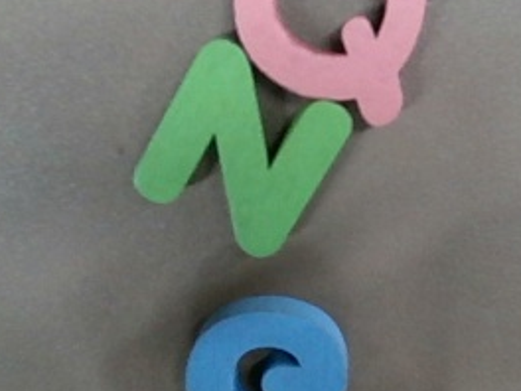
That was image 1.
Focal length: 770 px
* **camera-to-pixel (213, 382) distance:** 15 cm
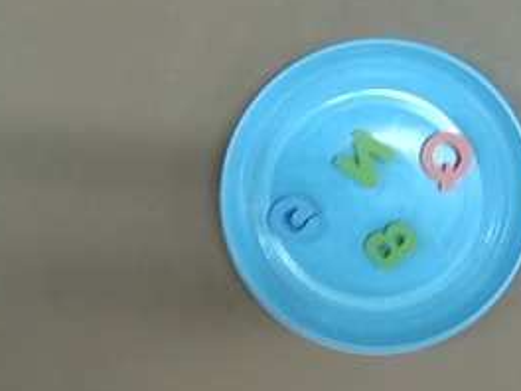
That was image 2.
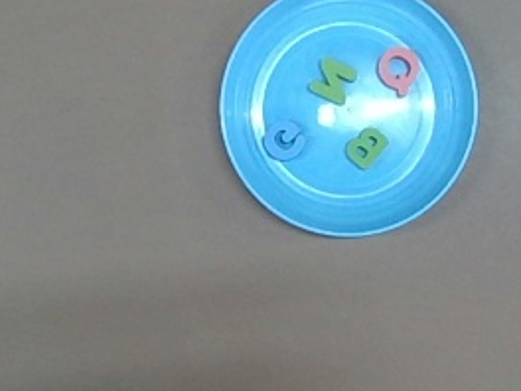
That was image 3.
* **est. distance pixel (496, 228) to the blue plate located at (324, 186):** 14 cm
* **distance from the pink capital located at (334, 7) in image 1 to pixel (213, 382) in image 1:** 8 cm
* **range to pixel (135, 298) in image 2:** 53 cm
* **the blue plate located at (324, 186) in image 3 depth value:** 61 cm
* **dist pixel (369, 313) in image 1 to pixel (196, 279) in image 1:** 4 cm
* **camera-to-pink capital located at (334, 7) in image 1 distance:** 14 cm
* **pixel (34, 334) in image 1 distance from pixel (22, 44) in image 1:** 6 cm
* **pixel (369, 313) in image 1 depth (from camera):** 15 cm
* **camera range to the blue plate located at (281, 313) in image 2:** 49 cm
